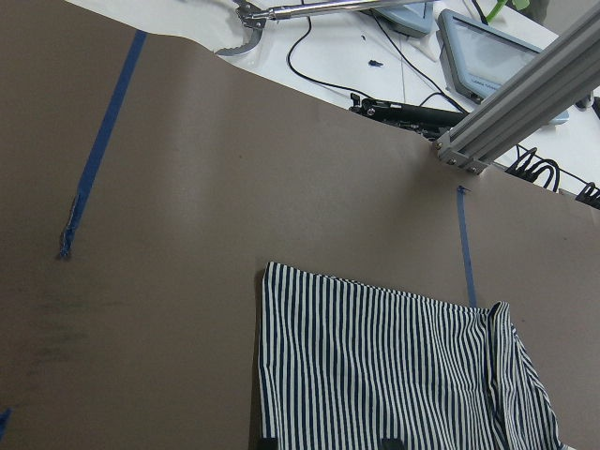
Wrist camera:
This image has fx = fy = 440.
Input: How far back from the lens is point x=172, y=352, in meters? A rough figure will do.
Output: approx. 0.33 meters
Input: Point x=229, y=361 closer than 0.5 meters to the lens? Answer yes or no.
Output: yes
